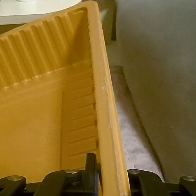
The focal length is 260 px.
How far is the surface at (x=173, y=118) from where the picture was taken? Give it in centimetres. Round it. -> 23 centimetres
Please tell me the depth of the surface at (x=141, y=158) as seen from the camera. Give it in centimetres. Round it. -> 26 centimetres
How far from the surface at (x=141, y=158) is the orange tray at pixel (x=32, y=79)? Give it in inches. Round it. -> 6 inches
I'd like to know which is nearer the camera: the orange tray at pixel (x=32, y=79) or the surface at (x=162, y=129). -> the surface at (x=162, y=129)
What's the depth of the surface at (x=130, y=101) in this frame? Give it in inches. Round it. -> 13 inches
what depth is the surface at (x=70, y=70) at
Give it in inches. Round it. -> 11 inches
